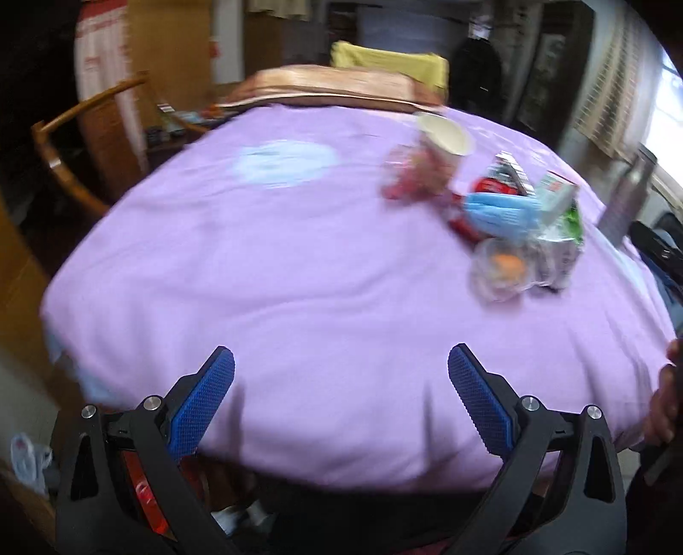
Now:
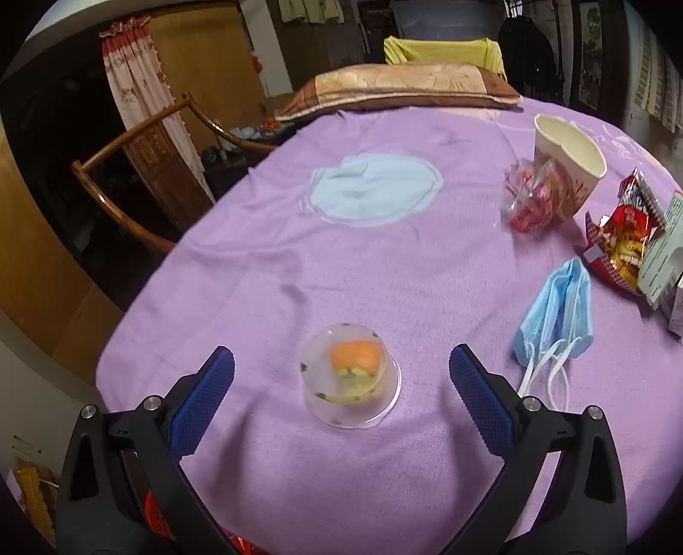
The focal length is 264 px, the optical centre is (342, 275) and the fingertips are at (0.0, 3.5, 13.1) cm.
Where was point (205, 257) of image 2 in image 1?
[146, 204]
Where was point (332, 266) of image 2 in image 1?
[238, 212]
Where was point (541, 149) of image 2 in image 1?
[417, 137]
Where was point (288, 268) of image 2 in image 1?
[205, 213]
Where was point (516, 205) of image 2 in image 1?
[387, 177]
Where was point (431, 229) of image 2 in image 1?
[318, 192]
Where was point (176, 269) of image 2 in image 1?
[123, 213]
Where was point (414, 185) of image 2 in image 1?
[316, 163]
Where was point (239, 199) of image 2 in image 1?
[177, 166]
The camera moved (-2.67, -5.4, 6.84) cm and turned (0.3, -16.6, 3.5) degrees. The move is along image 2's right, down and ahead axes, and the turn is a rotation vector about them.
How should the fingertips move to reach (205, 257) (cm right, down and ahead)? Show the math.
Same point in image 1: (146, 204)
Lens distortion: too large to triangulate
Depth ~ 24.4 cm
Right of the camera ~ -14.1 cm
Down from the camera ~ -1.8 cm
Offset = (right, down, depth) - fingertips = (-14.1, -1.8, 24.4) - (0.0, 3.5, 13.1) = (-14.1, -5.3, 11.3) cm
If I closed now, would that point be between the fingertips? no
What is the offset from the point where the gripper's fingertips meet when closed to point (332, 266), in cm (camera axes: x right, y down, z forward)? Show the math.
Same point in image 1: (238, 212)
Lens distortion: too large to triangulate
Depth ~ 20.9 cm
Right of the camera = (x - centre x) * depth / focal length = (332 - 342) * 20.9 / 264 = -0.8 cm
Down from the camera = (y - centre y) * depth / focal length = (266 - 275) * 20.9 / 264 = -0.7 cm
Offset = (right, down, depth) - fingertips = (-0.8, -0.7, 20.9) - (0.0, 3.5, 13.1) = (-0.8, -4.2, 7.8) cm
If I closed now, would that point be between the fingertips? no
